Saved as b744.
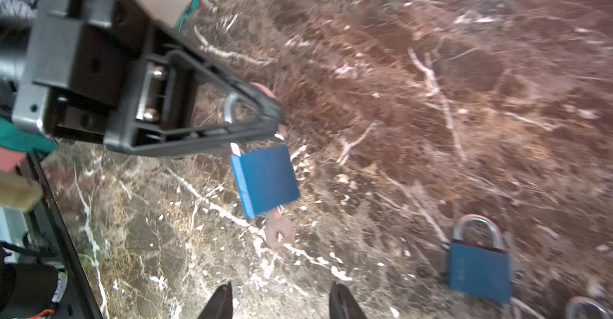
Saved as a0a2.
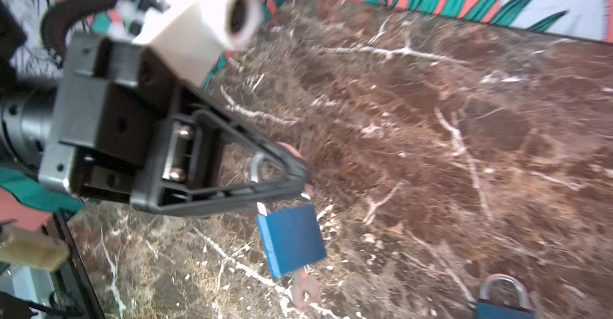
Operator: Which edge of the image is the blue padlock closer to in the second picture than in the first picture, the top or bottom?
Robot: bottom
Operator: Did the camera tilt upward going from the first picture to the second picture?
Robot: yes
